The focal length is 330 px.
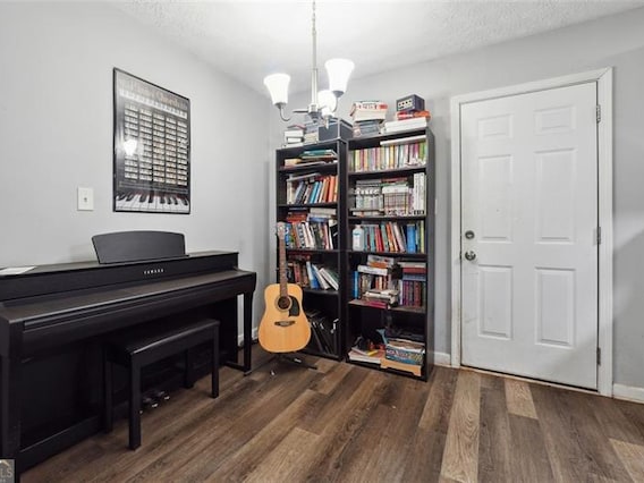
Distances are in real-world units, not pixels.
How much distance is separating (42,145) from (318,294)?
81.4 inches

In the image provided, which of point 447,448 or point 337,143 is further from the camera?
point 337,143

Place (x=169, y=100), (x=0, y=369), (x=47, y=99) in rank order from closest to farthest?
(x=0, y=369) → (x=47, y=99) → (x=169, y=100)

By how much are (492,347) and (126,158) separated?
286cm

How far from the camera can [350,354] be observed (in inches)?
105

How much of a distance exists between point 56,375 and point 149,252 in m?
0.76

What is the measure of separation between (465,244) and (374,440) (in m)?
1.56

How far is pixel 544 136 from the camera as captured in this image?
7.73 feet

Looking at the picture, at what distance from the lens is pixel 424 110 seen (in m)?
2.59

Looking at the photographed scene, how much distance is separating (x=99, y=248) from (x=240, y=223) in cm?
138

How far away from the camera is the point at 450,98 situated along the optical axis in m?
2.62

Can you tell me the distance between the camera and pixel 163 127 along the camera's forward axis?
2.26m

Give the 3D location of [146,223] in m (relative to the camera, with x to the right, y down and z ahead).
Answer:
(-1.18, -0.12, 2.18)

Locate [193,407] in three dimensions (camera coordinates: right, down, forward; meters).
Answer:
(-0.77, 0.99, 1.95)

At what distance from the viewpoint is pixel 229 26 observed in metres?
2.15

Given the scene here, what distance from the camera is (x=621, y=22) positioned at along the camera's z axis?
7.13 feet

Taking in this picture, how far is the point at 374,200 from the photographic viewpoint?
264 cm

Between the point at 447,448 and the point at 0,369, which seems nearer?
the point at 0,369

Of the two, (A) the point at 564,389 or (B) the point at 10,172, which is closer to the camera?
(B) the point at 10,172

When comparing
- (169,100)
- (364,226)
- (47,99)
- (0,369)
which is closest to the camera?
(0,369)

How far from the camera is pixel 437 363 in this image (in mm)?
2710

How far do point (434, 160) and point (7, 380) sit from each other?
2803 mm

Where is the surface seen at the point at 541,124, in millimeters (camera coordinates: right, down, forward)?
(1496, -803, 2364)
